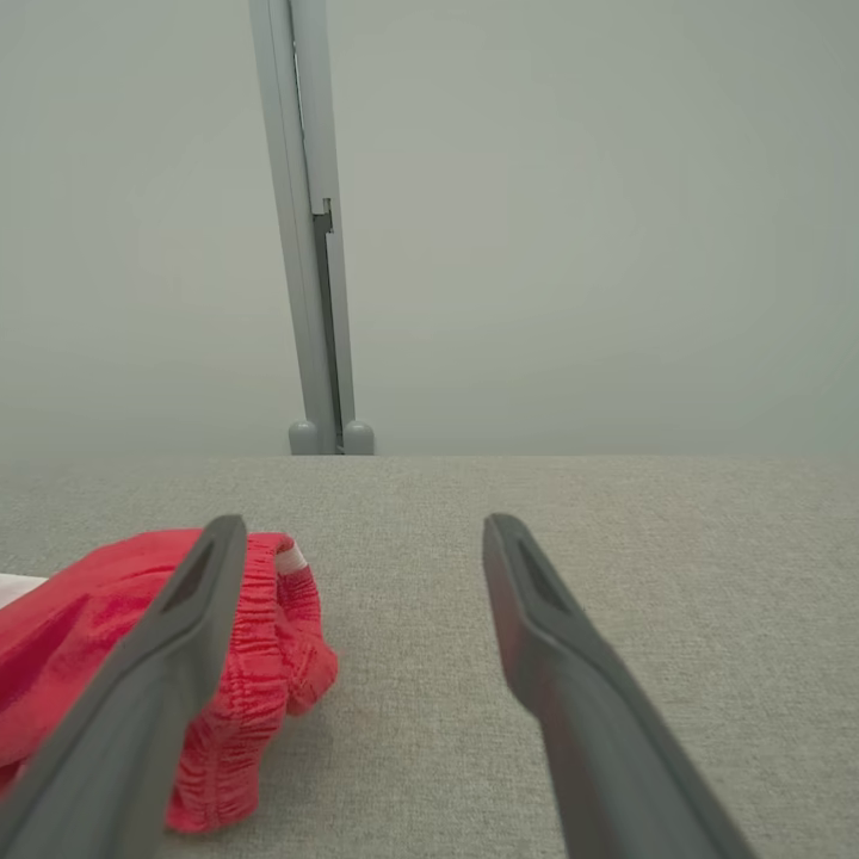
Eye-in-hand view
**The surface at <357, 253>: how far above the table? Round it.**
Around 0.10 m.

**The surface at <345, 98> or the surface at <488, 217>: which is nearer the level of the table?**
The surface at <488, 217>.

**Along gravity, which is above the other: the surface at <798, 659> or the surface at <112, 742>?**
The surface at <112, 742>.

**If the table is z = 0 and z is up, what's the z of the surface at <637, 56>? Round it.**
Around 0.26 m.

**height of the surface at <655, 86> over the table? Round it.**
Around 0.24 m.

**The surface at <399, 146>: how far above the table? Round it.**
Around 0.20 m.

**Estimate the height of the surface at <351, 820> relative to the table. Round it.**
Around 0.00 m.

